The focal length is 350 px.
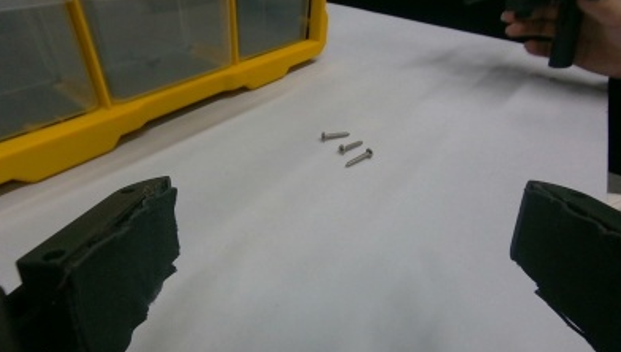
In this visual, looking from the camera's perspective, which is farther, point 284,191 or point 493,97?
point 493,97

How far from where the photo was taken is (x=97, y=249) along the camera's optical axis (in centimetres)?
6.2

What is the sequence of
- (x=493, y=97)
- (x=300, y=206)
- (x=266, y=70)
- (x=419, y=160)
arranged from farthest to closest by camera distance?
1. (x=493, y=97)
2. (x=266, y=70)
3. (x=419, y=160)
4. (x=300, y=206)

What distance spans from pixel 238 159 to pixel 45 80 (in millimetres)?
120

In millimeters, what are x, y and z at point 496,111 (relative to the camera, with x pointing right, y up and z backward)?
(185, 64, -340)

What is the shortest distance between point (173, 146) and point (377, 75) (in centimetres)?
24.8

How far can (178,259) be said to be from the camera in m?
0.171

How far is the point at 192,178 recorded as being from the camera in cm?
22.4

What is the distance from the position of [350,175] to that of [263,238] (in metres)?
0.082

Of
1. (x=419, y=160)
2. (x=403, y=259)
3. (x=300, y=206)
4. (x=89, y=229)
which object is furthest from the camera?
(x=419, y=160)

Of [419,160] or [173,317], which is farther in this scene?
[419,160]

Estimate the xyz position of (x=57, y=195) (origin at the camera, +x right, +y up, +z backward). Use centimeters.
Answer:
(-14.9, -1.2, -20.1)

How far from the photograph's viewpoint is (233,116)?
0.962 ft

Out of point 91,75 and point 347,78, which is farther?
point 347,78

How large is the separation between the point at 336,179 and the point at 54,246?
0.609 feet

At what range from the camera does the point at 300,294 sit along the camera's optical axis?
163 millimetres

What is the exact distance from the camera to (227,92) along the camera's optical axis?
0.329 metres

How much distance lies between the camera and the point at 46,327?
5.7 centimetres

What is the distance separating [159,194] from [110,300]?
0.087 feet

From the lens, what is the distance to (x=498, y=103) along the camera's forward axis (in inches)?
14.02

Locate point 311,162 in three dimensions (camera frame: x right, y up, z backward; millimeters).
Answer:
(1, 10, -249)

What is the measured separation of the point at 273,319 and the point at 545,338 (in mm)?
124

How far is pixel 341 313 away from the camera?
0.514 feet
